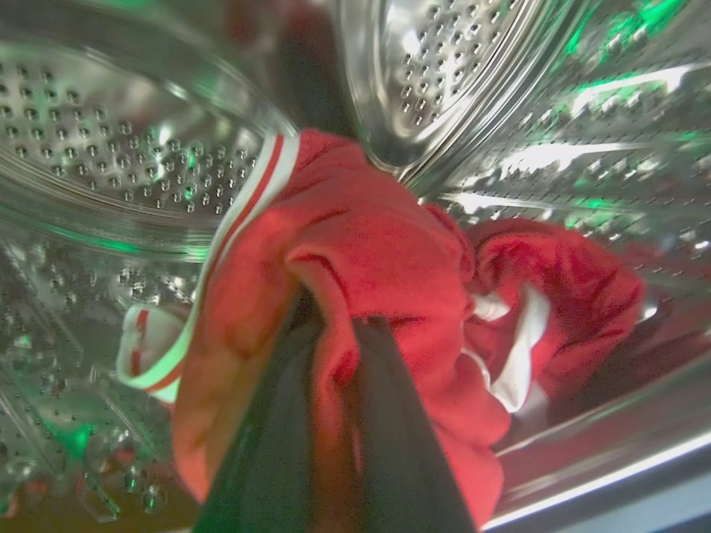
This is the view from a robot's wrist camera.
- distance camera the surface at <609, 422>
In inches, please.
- 6.5 inches
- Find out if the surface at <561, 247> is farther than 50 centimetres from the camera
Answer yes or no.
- no
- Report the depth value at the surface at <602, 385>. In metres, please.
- 0.189 metres
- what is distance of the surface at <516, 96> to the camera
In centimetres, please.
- 35.0 centimetres
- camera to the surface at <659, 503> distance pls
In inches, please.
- 5.4 inches
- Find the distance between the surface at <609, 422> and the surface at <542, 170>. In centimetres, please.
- 24.7 centimetres
